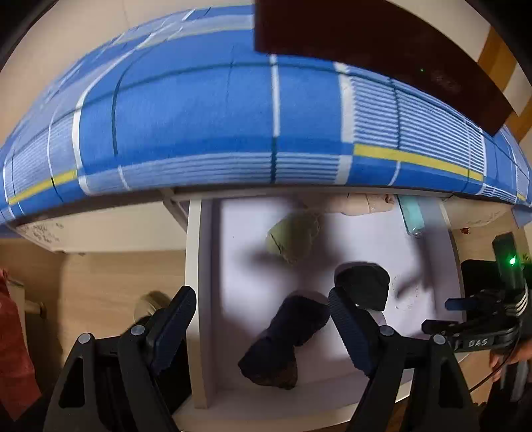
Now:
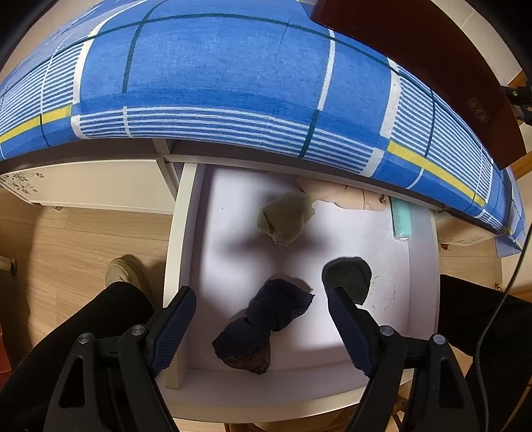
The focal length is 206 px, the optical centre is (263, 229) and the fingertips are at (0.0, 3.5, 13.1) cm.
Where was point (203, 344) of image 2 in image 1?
[230, 366]
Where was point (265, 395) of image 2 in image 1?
[293, 407]
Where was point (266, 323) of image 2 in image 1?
[286, 338]
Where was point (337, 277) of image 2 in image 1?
[350, 284]
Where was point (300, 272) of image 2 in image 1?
[316, 286]
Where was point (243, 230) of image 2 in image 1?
[254, 253]
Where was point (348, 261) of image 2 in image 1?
[358, 265]
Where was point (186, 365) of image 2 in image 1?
[214, 386]
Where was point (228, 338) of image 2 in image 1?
[251, 357]
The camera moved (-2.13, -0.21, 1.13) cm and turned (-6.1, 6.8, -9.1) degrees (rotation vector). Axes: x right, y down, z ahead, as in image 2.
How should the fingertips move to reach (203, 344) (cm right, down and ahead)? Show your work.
Same point in image 1: (230, 366)
Lens distortion: significant, but it mostly cancels in the depth
Corrected for the turn = (230, 366) rotated by (6.1, -6.8, 9.1) degrees = (188, 332)
Disparity in x = 188 − 203 = -15 px
Pixels from centre = 188 − 263 = -75 px
Depth = (focal length × move right − pixels from centre × move ahead) ÷ disparity = (206 × (-2.13) − (-75) × 1.13) ÷ (-15) = (-438.78 − (-84.75)) ÷ (-15) = -354.03 ÷ (-15) = 23.6 cm
Right of the camera ≈ -8.0 cm
Down from the camera ≈ 15.4 cm
From the fingertips = (right, down, depth) − fingertips = (-8.0, 15.4, 23.6) − (0.0, 3.5, 13.1) = (-8.0, 11.9, 10.5) cm
Is that point where the fingertips would close? no
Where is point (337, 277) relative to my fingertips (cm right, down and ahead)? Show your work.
Same point in image 1: (350, 284)
Lens distortion: too large to triangulate
Estimated depth ≈ 29.4 cm
Right of the camera ≈ 11.4 cm
Down from the camera ≈ 7.3 cm
From the fingertips = (right, down, depth) − fingertips = (11.4, 7.3, 29.4) − (0.0, 3.5, 13.1) = (11.4, 3.8, 16.3) cm
Is that point where the fingertips would close? no
